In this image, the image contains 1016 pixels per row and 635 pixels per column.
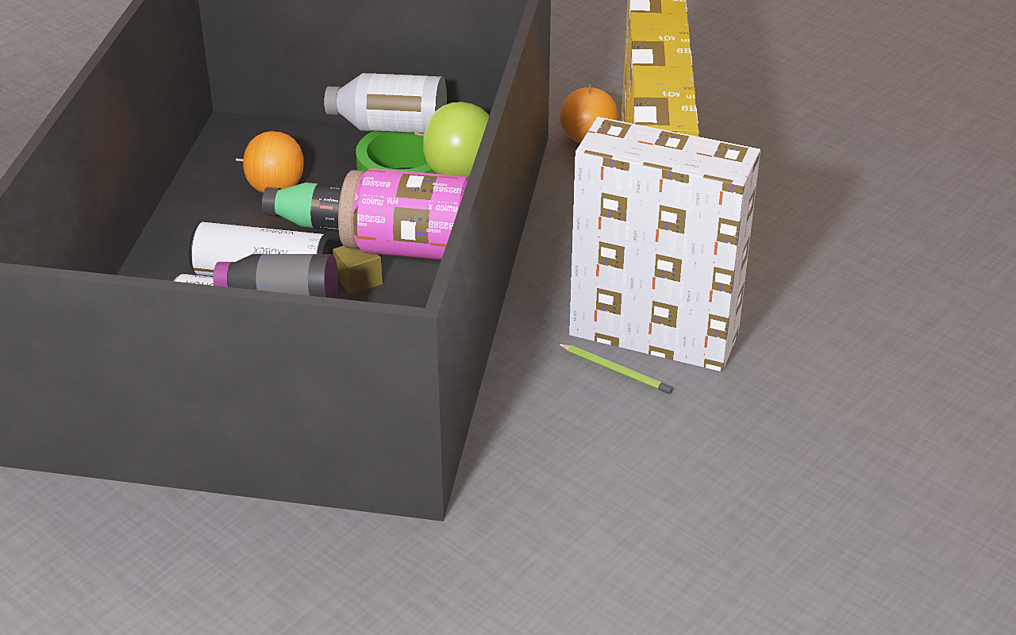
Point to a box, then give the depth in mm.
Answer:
(660, 241), 1421 mm

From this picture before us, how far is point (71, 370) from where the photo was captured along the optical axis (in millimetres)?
1300

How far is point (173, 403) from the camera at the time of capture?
130.4 cm

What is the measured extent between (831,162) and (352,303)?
0.744 m

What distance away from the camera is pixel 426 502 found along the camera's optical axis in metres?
1.327

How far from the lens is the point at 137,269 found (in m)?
1.604

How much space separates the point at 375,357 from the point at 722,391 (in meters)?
0.380

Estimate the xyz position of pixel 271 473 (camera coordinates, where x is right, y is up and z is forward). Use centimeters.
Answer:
(-19.8, -13.1, 133.7)

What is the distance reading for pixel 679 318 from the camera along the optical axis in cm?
146.7

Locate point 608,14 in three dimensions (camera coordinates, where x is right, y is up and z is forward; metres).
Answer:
(0.128, 0.385, 2.024)

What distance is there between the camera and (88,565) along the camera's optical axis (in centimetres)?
130.0

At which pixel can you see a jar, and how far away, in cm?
(398,212), 150.6 cm

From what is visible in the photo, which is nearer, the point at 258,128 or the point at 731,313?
the point at 731,313

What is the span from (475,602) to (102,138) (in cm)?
59.6

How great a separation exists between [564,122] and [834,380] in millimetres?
464

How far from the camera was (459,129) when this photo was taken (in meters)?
1.599

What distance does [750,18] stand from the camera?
79.37 inches

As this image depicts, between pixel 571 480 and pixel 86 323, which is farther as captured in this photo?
pixel 571 480

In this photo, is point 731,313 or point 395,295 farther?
point 395,295
